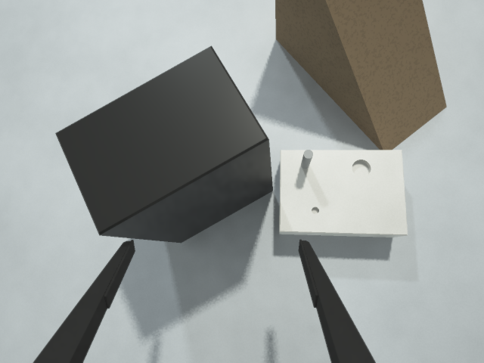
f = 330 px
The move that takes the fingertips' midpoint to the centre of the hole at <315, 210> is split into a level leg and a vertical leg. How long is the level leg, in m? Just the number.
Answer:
0.051
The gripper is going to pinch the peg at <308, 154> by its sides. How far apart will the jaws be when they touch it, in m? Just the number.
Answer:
0.005
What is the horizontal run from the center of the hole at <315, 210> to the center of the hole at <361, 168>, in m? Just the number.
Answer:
0.038
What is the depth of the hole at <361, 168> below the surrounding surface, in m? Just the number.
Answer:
0.004
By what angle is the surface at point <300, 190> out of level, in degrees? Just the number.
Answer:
0
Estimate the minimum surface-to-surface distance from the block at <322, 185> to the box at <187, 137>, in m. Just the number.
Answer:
0.004
